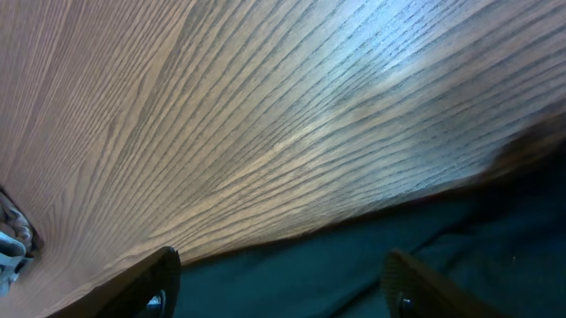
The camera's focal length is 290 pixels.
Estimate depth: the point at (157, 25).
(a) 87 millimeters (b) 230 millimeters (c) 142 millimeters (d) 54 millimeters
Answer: b
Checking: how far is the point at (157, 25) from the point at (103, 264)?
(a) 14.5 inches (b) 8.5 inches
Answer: a
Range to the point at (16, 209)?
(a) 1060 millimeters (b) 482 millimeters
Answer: b
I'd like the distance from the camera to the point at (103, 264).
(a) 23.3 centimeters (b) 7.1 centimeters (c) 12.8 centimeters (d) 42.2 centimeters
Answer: d
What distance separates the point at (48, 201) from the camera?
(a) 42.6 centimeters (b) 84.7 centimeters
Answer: a
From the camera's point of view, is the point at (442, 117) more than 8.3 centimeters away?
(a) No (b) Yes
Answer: b
